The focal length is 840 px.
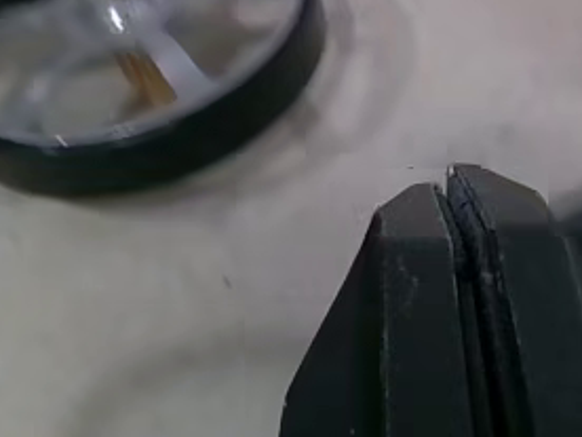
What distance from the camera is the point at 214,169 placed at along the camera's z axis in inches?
7.15

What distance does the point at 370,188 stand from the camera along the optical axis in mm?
168

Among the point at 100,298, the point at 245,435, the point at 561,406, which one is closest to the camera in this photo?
the point at 561,406

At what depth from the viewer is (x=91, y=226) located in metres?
0.179

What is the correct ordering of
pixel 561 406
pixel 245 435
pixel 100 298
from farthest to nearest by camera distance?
1. pixel 100 298
2. pixel 245 435
3. pixel 561 406

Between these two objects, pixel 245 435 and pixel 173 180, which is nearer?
pixel 245 435

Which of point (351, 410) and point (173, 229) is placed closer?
point (351, 410)

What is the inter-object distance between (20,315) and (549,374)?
0.427 ft

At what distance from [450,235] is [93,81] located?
0.122m

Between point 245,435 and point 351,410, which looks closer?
point 351,410

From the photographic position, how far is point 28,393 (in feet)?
0.517

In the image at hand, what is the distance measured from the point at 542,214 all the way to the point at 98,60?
0.427ft

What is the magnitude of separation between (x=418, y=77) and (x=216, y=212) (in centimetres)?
5.4

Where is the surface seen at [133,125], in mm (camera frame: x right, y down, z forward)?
(-30, -18, 163)

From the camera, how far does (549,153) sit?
0.528 feet

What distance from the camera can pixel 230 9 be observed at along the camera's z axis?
19.7 cm

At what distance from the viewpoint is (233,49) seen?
0.615 ft

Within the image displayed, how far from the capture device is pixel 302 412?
0.065 metres

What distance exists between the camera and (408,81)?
0.184 m

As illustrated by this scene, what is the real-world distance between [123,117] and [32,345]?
0.047 meters

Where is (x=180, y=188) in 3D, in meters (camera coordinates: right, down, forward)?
(-0.023, -0.007, 0.181)

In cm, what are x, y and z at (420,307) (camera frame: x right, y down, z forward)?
(1.1, 0.7, 6.8)
